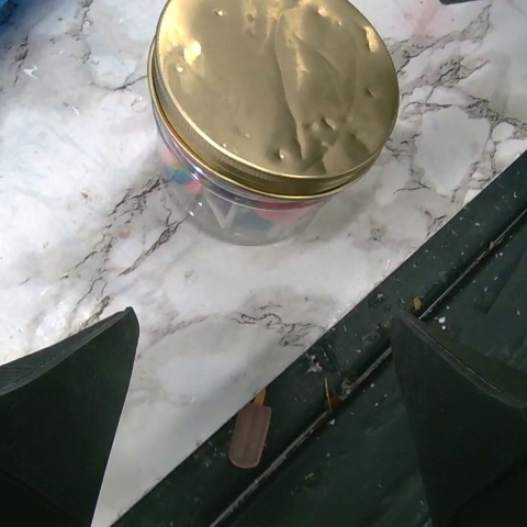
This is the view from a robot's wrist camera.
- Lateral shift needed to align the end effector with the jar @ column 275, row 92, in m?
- Right by 0.004 m
